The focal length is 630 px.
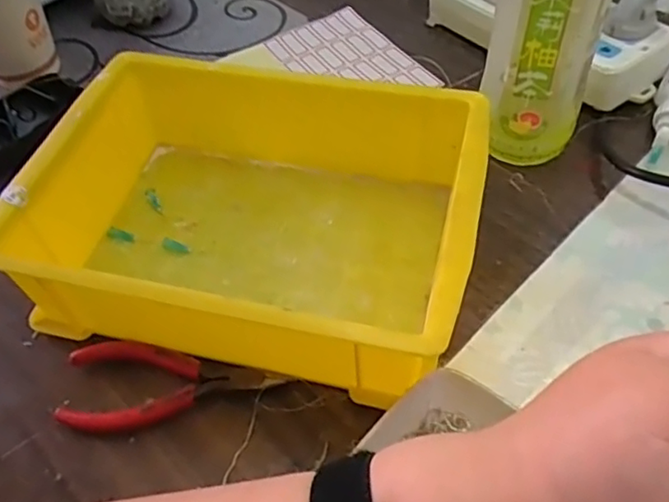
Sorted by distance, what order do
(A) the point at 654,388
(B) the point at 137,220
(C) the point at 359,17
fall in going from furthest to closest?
(C) the point at 359,17 → (B) the point at 137,220 → (A) the point at 654,388

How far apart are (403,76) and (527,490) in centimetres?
38.1

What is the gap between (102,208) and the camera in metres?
0.408

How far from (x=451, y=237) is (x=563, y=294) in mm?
100

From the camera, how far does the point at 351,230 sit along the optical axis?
1.326ft

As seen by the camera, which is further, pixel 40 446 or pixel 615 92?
pixel 615 92

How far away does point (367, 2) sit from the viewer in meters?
0.564

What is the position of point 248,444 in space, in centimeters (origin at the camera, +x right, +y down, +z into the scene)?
(-4.4, 9.9, 32.0)

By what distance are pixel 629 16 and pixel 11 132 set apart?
44.5cm

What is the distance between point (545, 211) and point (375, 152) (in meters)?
0.115

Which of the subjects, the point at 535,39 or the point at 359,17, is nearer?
the point at 535,39

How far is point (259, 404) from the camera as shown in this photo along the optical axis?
0.329m

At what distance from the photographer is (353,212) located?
1.363 feet

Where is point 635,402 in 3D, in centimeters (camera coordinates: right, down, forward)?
(8.3, 4.1, 17.3)

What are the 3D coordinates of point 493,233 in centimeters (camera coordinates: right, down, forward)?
(10.0, -1.1, 39.6)

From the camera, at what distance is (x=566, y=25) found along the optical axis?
348mm

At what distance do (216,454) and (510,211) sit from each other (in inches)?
9.16

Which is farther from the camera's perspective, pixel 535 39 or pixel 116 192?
pixel 116 192

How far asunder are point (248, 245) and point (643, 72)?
301 mm

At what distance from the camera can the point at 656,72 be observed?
0.453 m

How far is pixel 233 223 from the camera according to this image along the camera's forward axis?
16.16 inches

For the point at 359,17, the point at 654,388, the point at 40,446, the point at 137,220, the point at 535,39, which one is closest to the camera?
the point at 654,388

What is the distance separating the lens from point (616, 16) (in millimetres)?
441
